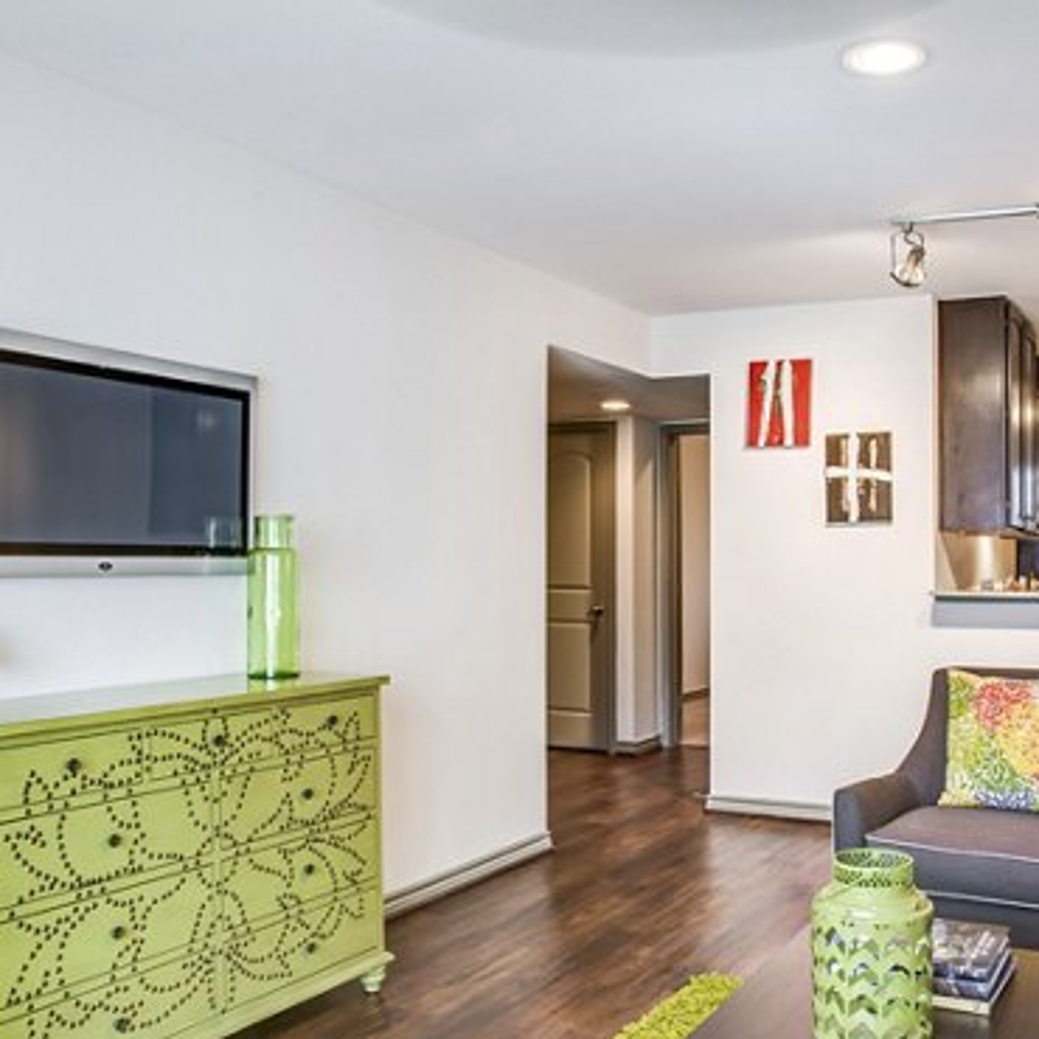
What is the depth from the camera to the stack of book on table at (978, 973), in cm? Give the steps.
Edge pixels: (972, 923), (973, 1015)
True span parallel to the image plane ≈ 16.7 cm
Apparent span = √((973 - 972)² + (1015 - 923)²) = 92 px
Focal length ≈ 1200 px
Distance = focal length × true span / apparent span = 1200 × 16.7 / 92 = 217.8 cm
